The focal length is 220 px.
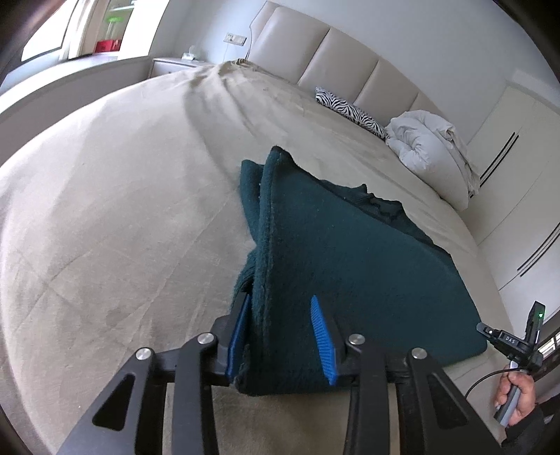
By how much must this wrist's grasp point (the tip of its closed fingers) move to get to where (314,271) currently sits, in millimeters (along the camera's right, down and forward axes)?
(29, -10, 42)

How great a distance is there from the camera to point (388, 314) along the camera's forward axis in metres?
0.179

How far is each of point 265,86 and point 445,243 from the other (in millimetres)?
906

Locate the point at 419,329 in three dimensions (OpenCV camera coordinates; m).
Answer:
(0.153, 0.098, 0.184)

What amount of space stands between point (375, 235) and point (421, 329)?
133 millimetres

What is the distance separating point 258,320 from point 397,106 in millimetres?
1968

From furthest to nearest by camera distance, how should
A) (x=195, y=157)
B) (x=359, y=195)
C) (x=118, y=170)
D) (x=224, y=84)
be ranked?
(x=224, y=84) > (x=359, y=195) > (x=195, y=157) > (x=118, y=170)

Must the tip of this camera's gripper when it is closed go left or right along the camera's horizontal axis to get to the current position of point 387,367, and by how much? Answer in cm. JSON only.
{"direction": "right", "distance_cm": 3.9}

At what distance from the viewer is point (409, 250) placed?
274mm

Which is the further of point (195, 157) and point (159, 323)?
point (195, 157)

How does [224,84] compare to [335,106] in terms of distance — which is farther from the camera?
[335,106]

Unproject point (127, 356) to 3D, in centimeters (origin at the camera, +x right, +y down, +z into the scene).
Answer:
(-8.6, 6.5, 8.5)

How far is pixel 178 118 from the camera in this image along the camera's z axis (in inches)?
10.50

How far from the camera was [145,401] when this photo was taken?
0.138ft

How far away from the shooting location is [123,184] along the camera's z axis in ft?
0.500

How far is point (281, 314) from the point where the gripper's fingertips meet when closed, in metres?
0.015

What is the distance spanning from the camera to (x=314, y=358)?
0.126 metres

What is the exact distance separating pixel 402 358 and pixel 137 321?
5.37 inches

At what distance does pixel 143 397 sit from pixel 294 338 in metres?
0.102

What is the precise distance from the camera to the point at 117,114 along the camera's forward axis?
21.2cm

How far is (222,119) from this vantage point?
329mm

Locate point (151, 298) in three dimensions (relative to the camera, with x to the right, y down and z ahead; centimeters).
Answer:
(-8.0, 3.6, 11.4)

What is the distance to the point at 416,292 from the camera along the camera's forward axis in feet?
0.707

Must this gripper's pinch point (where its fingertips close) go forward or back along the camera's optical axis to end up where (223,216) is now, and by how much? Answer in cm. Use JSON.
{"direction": "forward", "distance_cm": 5.5}

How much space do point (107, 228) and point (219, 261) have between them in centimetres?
9.3

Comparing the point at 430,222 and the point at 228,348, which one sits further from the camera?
the point at 430,222

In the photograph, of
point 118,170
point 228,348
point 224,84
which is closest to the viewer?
point 228,348
